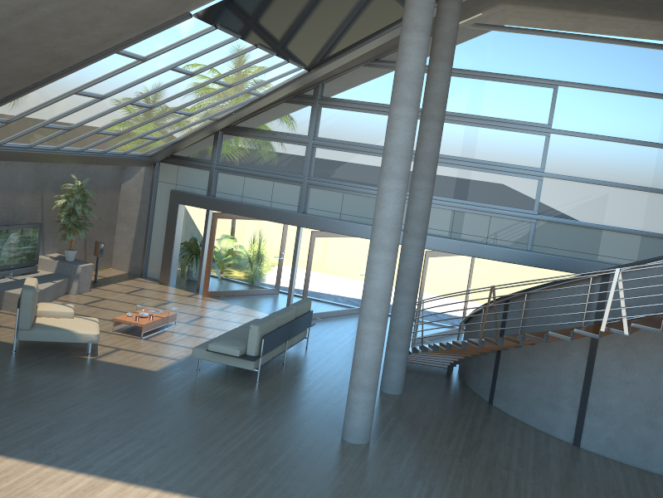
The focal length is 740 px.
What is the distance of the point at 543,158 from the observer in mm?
14786

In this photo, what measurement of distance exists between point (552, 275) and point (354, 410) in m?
22.4

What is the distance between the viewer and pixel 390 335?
11842 millimetres

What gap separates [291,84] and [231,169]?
9.91ft

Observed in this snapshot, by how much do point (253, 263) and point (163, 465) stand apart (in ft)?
31.9

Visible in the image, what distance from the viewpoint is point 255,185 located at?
662 inches

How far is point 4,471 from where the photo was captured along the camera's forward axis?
7.73 metres

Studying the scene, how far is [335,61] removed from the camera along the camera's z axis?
1422 centimetres

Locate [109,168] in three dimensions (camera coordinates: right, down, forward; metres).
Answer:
(-5.37, -1.97, 18.00)

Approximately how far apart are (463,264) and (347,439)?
761 centimetres

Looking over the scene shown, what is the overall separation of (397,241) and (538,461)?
3567 millimetres

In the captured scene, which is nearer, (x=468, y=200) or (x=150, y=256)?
(x=468, y=200)

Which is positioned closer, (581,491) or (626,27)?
(581,491)

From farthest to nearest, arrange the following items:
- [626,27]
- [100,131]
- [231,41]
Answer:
[626,27] → [100,131] → [231,41]

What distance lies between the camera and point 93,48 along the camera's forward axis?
992 centimetres

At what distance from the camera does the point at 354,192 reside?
627 inches

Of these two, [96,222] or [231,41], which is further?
[96,222]

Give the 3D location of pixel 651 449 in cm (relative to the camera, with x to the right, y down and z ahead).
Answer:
(437, 273, 1000)

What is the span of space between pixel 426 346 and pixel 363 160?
17.9 feet

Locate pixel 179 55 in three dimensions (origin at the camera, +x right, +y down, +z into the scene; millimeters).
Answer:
(-2307, -2947, 11171)

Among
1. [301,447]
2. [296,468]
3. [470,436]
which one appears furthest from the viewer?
[470,436]

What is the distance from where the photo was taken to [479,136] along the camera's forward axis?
1506cm

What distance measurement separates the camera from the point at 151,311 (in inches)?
551
